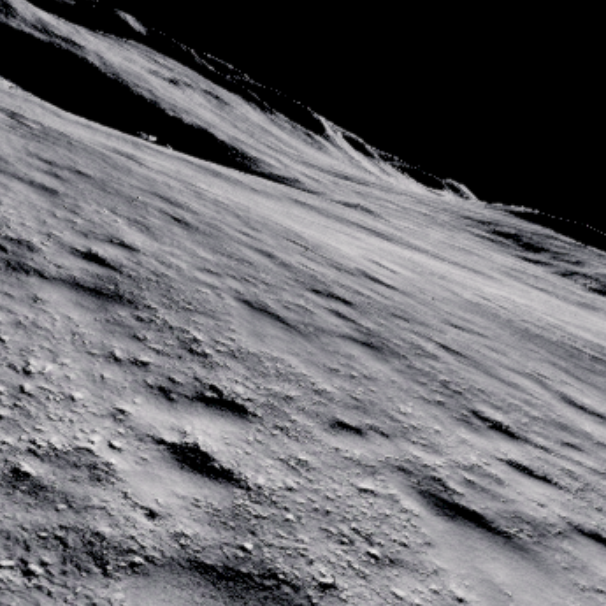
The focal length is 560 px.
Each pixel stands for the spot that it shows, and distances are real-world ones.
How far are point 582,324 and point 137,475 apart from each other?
26009 millimetres

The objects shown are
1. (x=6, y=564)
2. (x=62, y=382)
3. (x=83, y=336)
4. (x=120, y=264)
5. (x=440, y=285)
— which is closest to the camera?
(x=6, y=564)

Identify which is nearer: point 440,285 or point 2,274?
point 2,274

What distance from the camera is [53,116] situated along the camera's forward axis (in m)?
48.4

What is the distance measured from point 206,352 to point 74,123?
49805mm

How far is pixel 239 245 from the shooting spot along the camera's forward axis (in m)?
11.4

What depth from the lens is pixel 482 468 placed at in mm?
5902

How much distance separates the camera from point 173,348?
567cm

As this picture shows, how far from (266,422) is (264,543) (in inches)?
66.3

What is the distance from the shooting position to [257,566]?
124 inches

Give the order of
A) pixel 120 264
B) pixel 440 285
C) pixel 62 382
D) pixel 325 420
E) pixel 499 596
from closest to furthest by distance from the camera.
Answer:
pixel 499 596
pixel 62 382
pixel 325 420
pixel 120 264
pixel 440 285

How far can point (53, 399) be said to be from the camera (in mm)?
4017

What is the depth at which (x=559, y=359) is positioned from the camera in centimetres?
1390

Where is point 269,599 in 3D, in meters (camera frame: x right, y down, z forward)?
(-0.19, 1.66, 2.92)

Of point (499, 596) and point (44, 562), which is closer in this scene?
point (44, 562)

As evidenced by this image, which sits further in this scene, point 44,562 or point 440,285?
point 440,285

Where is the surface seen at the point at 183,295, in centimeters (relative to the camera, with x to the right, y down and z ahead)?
(-155, -5, 727)

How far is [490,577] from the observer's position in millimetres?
3958

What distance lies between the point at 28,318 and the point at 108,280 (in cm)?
176

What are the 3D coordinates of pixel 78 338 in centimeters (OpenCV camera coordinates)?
(-206, 34, 506)

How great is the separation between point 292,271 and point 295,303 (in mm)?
2118

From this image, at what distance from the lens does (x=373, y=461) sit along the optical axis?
507cm

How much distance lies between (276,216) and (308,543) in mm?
15287
